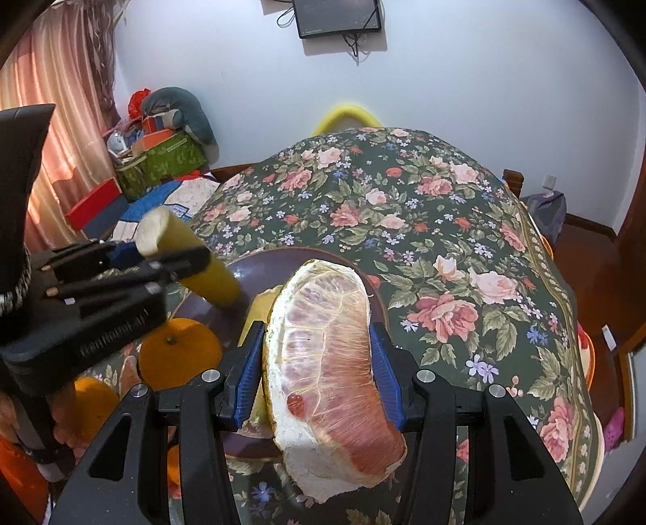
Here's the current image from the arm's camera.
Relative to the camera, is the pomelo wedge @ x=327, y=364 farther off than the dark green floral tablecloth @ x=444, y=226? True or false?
False
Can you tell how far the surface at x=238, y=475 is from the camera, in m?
The surface at x=238, y=475 sits about 0.117 m away.
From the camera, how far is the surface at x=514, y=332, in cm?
I'd say 15.6 cm.
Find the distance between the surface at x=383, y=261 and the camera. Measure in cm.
The surface at x=383, y=261 sits about 25.6 cm away.
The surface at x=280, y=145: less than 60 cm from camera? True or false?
False
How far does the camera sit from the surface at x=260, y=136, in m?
It's about 1.341 m away.
